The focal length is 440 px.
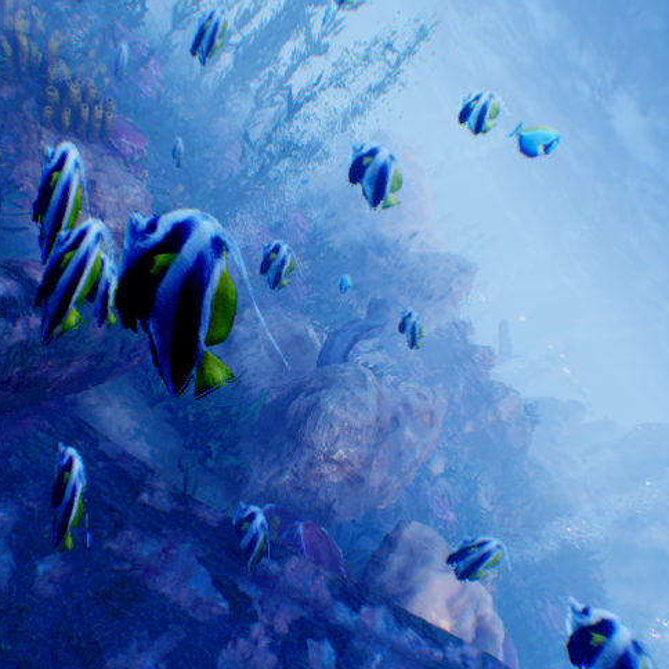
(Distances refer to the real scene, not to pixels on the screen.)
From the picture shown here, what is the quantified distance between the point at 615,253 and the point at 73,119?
116 feet

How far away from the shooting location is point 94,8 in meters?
9.11

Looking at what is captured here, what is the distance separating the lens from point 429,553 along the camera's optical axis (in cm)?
621

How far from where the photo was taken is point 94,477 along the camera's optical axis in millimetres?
4063

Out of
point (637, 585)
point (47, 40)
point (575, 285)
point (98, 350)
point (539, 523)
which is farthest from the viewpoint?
point (575, 285)

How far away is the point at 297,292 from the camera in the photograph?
1343cm

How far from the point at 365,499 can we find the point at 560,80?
78.2 ft

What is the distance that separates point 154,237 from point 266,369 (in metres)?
7.47

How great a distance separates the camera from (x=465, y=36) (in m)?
31.6

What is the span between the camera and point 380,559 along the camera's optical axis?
20.0 feet

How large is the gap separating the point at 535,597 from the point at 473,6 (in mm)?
29652

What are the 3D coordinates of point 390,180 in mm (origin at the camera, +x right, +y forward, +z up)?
(504, 4317, 1431)

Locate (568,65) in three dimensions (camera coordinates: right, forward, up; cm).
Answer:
(1032, 2142, 1188)

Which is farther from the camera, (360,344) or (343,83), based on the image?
(360,344)

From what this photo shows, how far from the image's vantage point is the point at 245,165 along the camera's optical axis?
11194 millimetres

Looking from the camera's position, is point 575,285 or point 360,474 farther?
point 575,285

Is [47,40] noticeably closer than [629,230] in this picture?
Yes

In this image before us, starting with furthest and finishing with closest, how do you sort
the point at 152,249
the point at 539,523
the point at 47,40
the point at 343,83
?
the point at 539,523, the point at 343,83, the point at 47,40, the point at 152,249

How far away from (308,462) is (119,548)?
3627 mm

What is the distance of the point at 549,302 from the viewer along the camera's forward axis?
200ft

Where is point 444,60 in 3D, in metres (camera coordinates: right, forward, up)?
(9.19, 40.44, 23.35)

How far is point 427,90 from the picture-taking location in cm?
5708

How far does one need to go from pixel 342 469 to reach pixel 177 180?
27.7 ft
